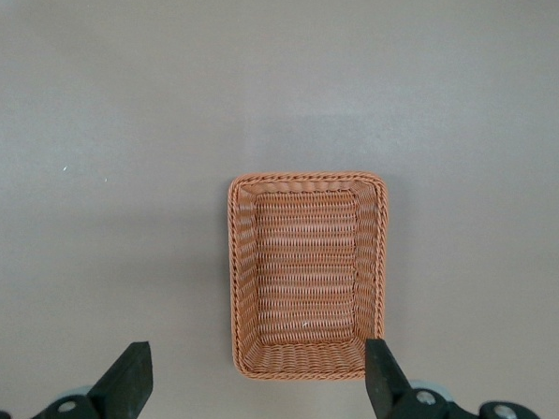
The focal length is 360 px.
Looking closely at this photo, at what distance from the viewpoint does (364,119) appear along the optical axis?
59.1 centimetres

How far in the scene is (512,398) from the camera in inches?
25.16

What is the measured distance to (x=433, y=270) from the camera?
24.28 inches

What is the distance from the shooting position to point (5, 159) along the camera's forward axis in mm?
631

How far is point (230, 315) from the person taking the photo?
2.115 feet

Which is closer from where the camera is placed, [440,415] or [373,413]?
[440,415]

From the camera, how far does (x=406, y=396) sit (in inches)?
4.21

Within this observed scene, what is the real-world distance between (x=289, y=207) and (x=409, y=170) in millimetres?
208

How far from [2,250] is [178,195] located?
342 mm

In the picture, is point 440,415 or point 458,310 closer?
point 440,415

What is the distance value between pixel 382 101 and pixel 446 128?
0.113 meters

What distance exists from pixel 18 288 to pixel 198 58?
20.72 inches

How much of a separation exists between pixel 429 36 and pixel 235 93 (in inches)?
12.66

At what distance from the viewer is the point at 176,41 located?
591 mm

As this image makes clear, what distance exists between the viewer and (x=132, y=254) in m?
0.641

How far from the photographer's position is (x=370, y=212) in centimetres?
57.0

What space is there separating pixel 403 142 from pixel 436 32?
178 mm

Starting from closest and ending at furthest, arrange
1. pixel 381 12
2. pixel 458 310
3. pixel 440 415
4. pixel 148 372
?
pixel 440 415
pixel 148 372
pixel 381 12
pixel 458 310

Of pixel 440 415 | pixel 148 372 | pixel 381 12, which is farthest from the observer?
pixel 381 12

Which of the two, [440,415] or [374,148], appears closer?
[440,415]

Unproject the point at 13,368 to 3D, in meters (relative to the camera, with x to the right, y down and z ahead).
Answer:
(-0.502, 0.300, 0.679)

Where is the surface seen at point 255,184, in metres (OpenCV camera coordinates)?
(-0.038, -0.039, 0.575)

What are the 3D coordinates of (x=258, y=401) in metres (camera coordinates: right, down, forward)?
(-0.038, 0.356, 0.663)
